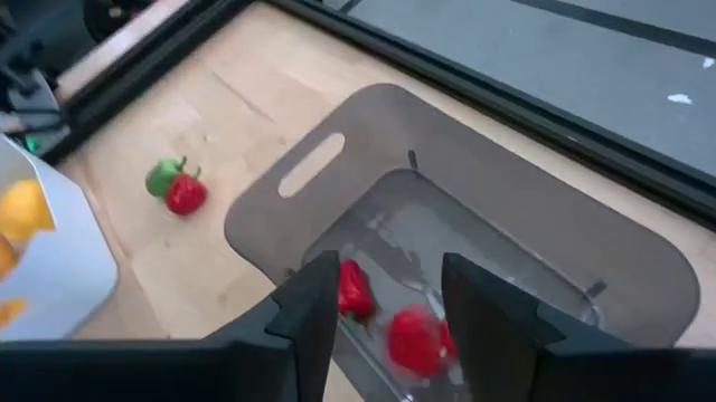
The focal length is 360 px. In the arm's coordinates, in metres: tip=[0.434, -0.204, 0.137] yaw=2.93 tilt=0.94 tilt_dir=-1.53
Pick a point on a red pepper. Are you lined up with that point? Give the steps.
Red pepper: pixel (356, 305)
Going straight down, the gripper lands at: (451, 341)
Offset right in the picture ≈ -0.053 m
Offset up in the picture ≈ 0.020 m
Picture right, in the arm's axes = (cos(yaw), sin(yaw)) = (cos(2.93), sin(2.93)) = (-0.978, 0.210)
Picture up, in the arm's axes = (-sin(yaw), cos(yaw)) = (-0.210, -0.978)
Move = offset right × picture right + offset up × picture up = -0.053 × (-0.978, 0.210) + 0.020 × (-0.210, -0.978) = (0.048, -0.031) m
Target = tip + move = (0.434, -0.204) + (0.048, -0.031) = (0.482, -0.235) m
Distance to move = √(0.048² + (-0.031)²) = 0.057 m
Lined up (within 0.02 m)? 0.057 ≥ 0.02, so no
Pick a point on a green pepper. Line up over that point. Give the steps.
Green pepper: pixel (168, 169)
Going straight down, the gripper lands at: (451, 341)
Offset right in the picture ≈ -0.232 m
Offset up in the picture ≈ 0.157 m
Picture right, in the arm's axes = (cos(yaw), sin(yaw)) = (cos(2.93), sin(2.93)) = (-0.978, 0.210)
Picture up, in the arm's axes = (-sin(yaw), cos(yaw)) = (-0.210, -0.978)
Move = offset right × picture right + offset up × picture up = -0.232 × (-0.978, 0.210) + 0.157 × (-0.210, -0.978) = (0.194, -0.202) m
Target = tip + move = (0.434, -0.204) + (0.194, -0.202) = (0.628, -0.406) m
Distance to move = √(0.194² + (-0.202)²) = 0.280 m
Already lined up (within 0.02 m)? 0.280 ≥ 0.02, so no
